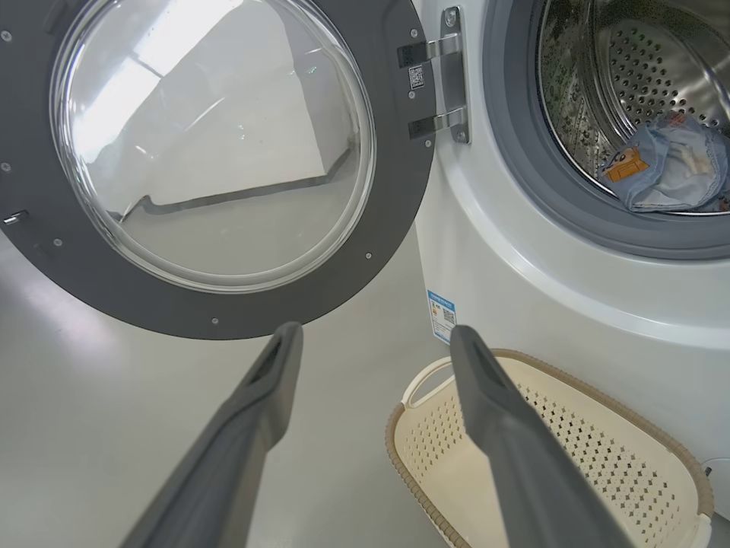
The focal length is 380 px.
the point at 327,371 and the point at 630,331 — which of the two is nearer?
the point at 630,331

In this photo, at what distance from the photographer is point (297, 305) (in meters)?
0.46

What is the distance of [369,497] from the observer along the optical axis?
0.49 metres

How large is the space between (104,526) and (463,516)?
52.0 centimetres

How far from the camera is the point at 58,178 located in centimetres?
31.9

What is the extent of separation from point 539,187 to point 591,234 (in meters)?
0.07

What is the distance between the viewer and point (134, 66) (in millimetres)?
298

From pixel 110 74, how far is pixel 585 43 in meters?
0.62

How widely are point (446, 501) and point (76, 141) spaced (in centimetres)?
55.9

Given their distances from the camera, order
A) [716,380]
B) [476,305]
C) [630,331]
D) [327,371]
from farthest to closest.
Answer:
1. [327,371]
2. [476,305]
3. [630,331]
4. [716,380]

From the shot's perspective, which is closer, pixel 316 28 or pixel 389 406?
pixel 316 28

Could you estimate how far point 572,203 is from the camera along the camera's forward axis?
0.38 m

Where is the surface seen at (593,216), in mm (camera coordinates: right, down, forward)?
(227, -57, 361)

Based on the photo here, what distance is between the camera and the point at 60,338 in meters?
1.01

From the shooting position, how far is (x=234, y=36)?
310mm

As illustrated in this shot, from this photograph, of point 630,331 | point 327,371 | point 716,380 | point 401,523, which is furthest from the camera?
point 327,371

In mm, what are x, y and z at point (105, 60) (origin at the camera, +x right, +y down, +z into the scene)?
(-211, -174, 290)

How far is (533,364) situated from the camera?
453 millimetres

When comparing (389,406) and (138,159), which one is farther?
(389,406)

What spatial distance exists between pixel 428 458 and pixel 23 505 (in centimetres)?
67.1

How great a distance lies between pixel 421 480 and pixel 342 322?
1.309 feet

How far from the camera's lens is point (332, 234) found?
1.345ft

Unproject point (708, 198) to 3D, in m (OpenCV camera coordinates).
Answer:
(0.341, -0.075, 0.353)
